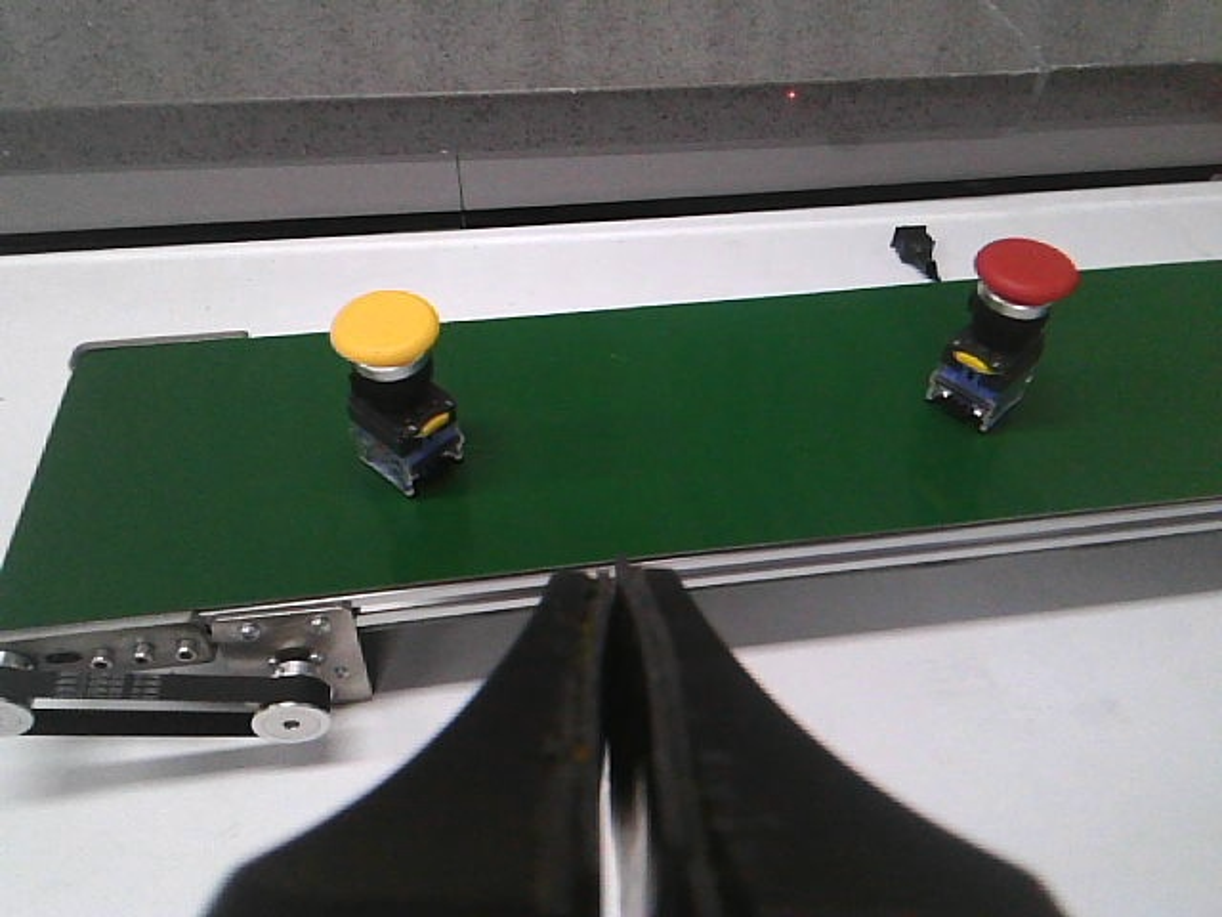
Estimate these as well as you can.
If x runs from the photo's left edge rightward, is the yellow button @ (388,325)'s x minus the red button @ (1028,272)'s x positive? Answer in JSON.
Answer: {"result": "no"}
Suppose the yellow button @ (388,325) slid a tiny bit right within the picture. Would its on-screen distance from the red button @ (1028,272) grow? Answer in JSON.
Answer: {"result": "no"}
